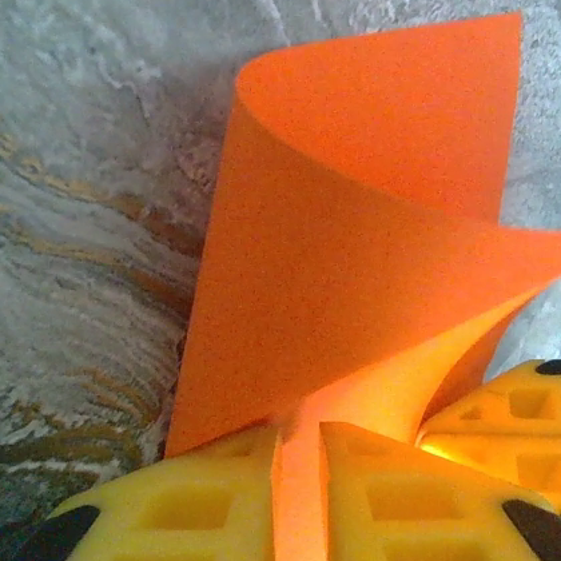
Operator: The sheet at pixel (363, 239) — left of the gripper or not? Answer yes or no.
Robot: No.
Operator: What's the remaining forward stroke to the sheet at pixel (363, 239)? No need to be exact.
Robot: About 1 centimetre.
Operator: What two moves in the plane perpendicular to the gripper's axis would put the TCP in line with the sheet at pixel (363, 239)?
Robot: Go 1.1 cm right and 3.6 cm up.
